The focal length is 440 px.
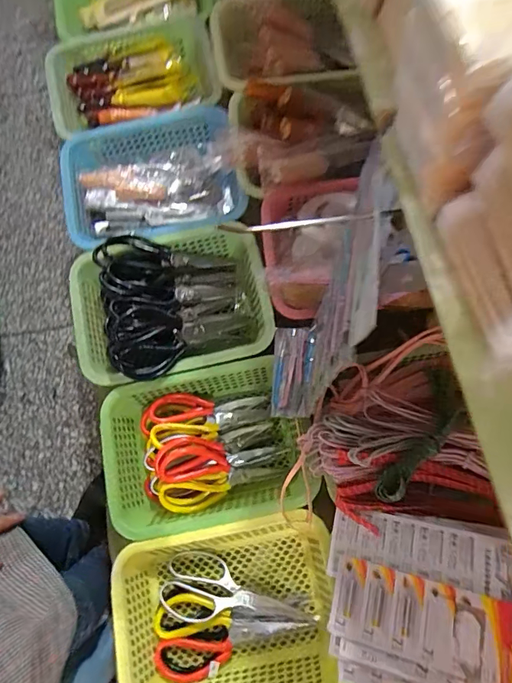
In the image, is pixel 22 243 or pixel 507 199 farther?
pixel 22 243

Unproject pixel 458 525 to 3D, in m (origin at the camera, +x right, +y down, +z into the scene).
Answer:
(0.256, 0.232, 0.551)

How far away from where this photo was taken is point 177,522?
615 millimetres

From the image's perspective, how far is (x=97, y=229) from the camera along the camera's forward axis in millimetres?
757

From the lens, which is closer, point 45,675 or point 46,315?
point 45,675

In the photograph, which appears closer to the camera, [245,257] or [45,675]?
[45,675]

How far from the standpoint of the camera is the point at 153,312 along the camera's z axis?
25.78 inches

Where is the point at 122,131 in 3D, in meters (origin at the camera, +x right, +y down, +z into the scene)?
(-0.232, -0.367, 0.760)

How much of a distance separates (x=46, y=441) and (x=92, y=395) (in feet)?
0.509

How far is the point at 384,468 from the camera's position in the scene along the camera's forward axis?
572mm

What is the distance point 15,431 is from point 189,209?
73.8cm

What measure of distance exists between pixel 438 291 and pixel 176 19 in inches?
34.56

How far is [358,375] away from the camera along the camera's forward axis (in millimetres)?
627

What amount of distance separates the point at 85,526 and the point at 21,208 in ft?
3.003

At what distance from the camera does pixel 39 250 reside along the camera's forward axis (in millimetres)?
1233

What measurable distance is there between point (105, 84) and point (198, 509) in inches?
30.37

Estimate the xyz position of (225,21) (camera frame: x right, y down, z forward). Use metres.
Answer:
(-0.061, -0.627, 0.853)

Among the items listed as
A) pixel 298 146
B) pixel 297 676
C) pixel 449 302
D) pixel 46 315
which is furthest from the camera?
pixel 46 315

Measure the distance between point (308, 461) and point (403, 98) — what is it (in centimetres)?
48.7

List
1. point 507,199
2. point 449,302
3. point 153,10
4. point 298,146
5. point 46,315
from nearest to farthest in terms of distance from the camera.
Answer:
1. point 507,199
2. point 449,302
3. point 298,146
4. point 153,10
5. point 46,315

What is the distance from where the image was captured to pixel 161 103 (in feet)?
2.731

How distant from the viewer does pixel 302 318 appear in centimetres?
66.6

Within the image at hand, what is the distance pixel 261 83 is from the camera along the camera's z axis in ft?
2.418
